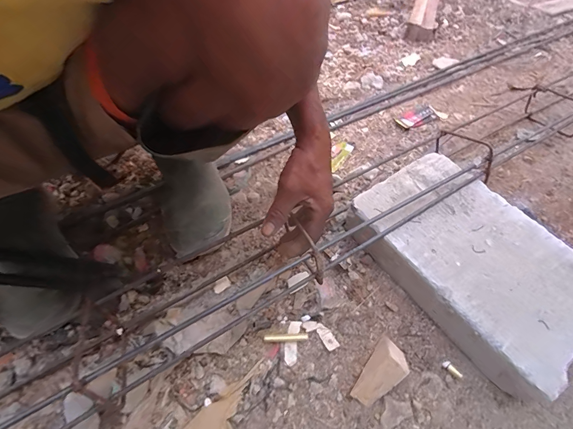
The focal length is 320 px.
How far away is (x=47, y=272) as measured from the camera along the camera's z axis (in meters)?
0.461

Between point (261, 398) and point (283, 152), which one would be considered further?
point (283, 152)

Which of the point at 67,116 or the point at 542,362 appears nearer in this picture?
the point at 542,362

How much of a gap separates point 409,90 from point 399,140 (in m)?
0.200

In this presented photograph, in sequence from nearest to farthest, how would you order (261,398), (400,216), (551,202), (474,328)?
(474,328), (261,398), (400,216), (551,202)

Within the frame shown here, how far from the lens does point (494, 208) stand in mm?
441

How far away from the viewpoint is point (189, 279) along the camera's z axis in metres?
0.502

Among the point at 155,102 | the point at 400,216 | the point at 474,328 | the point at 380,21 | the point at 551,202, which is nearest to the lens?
the point at 155,102

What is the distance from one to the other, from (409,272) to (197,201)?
0.331m

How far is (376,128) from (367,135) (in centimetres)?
2.8

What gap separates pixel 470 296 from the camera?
371 mm

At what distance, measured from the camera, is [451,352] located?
39.6 cm

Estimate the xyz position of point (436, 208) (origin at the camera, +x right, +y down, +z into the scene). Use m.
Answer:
(0.221, -0.009, 0.452)

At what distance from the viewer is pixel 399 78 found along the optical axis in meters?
0.814

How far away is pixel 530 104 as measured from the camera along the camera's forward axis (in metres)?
0.676

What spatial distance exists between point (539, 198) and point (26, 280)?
772 millimetres

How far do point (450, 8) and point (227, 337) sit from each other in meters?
1.243

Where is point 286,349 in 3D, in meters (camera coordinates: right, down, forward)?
(0.002, 0.176, 0.424)

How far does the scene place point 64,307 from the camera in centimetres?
44.0

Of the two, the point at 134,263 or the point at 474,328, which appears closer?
the point at 474,328

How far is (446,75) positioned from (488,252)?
59.9 cm

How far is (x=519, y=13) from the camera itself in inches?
38.66

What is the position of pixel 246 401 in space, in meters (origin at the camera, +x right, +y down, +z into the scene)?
(-0.044, 0.220, 0.387)
